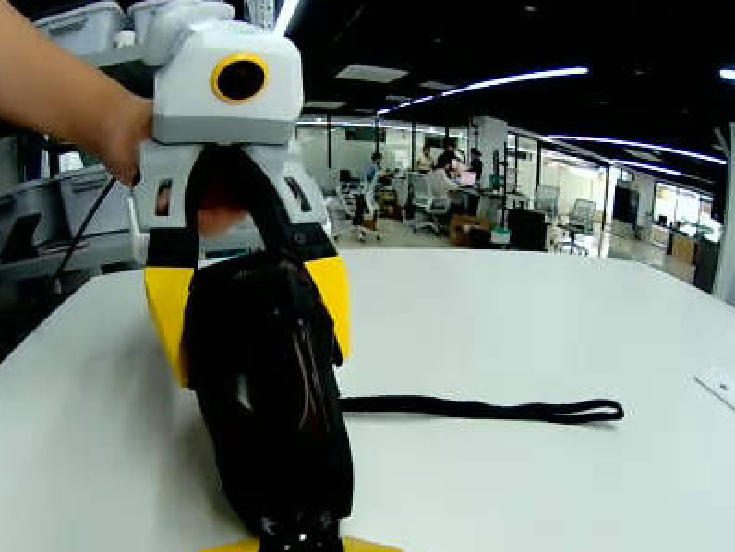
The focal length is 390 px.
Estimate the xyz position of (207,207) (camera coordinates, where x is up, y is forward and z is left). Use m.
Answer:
(0.043, 0.212, 0.090)

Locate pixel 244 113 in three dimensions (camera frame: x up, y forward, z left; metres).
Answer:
(0.084, 0.178, 0.057)

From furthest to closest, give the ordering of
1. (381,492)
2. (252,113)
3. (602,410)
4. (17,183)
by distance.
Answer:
(17,183)
(602,410)
(252,113)
(381,492)

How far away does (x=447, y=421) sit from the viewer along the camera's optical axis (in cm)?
18.8

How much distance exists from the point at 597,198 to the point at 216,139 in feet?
22.89

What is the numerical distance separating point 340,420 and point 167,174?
5.78 inches

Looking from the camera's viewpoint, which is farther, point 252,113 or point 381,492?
point 252,113

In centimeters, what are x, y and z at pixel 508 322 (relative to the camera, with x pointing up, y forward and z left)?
(-3.7, 33.7, -12.9)

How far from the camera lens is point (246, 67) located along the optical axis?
16.4 centimetres

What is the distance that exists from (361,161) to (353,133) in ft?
1.60

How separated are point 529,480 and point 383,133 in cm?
640.4

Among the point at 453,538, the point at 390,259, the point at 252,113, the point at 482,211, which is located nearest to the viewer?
the point at 453,538

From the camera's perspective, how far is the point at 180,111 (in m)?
0.16

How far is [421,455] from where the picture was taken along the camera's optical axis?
0.16 metres

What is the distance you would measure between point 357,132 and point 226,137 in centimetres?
621.5

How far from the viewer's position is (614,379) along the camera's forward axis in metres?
0.24

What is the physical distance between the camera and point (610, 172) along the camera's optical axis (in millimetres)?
5950

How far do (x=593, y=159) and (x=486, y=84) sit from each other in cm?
263.3

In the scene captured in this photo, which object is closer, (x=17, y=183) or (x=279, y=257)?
(x=279, y=257)

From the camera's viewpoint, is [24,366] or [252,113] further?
[24,366]

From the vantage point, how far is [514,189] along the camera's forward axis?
5501mm

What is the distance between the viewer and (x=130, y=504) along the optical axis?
11.2cm

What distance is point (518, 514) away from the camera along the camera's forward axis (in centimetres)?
12.7
